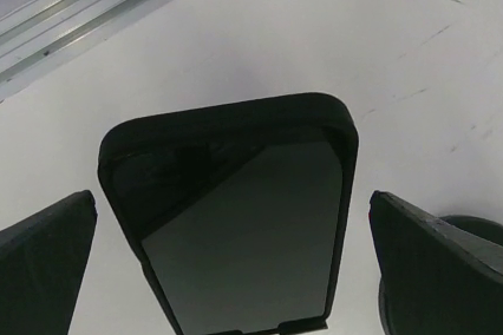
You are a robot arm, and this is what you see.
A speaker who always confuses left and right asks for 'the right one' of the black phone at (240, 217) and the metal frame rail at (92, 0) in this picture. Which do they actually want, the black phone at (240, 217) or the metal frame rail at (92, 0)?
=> the metal frame rail
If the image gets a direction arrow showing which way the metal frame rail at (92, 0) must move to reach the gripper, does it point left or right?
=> right
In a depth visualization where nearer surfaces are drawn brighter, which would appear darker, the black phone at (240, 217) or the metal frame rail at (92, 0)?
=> the metal frame rail
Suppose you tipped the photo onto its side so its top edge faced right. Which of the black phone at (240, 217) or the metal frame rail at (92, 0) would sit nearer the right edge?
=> the metal frame rail
